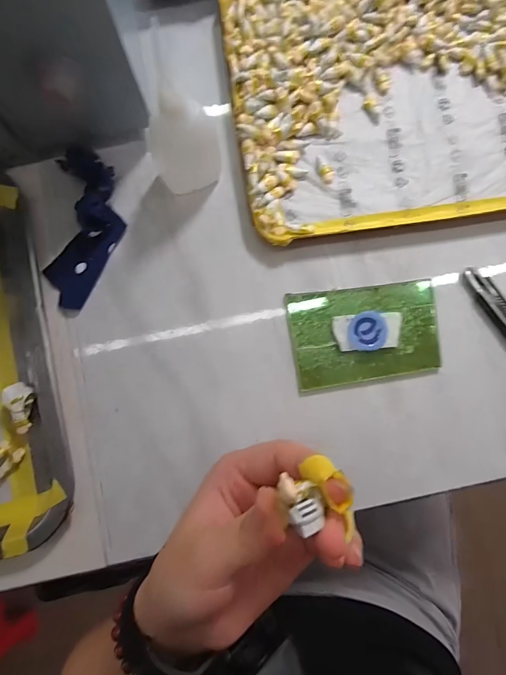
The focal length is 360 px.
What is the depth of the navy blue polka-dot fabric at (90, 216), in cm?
25.4
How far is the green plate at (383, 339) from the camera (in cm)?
25.6
